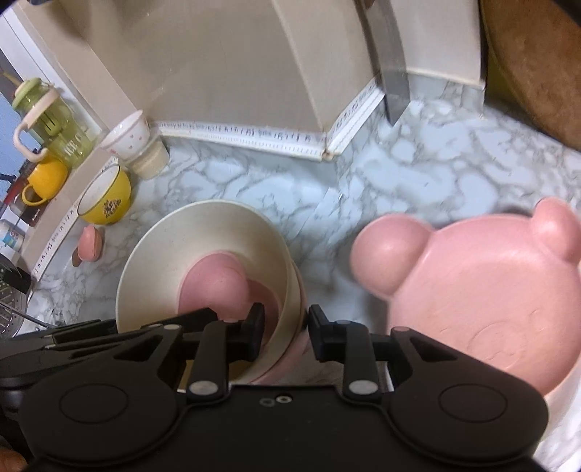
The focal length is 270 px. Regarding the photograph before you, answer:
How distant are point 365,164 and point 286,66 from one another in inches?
6.58

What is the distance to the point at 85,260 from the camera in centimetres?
45.6

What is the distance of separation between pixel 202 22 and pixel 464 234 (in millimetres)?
322

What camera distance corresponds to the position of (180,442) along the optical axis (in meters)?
0.039

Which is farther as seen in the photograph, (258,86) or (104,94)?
(104,94)

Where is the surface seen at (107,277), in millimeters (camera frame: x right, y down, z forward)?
(-309, 54, 398)

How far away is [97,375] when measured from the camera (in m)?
0.052

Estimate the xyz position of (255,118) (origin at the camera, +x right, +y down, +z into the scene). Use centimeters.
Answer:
(-3.6, -16.1, 31.3)

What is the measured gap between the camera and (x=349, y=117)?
294mm

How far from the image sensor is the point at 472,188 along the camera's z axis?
0.854ft

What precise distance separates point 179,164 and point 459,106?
1.706 ft

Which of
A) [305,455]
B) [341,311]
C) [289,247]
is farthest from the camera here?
[289,247]

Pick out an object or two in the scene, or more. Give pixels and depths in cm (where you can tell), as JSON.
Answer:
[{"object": "beige cup", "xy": [151, 160], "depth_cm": 48.3}, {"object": "cream bowl", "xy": [203, 240]}, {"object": "white flowered bowl", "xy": [127, 140], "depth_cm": 41.4}, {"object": "yellow bowl", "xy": [107, 198], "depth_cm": 40.9}]

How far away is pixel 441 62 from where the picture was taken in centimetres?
28.9

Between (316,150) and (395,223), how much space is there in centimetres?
13.0

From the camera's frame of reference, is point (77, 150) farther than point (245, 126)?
Yes

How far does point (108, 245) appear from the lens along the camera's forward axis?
0.446m

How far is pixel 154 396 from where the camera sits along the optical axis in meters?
0.049
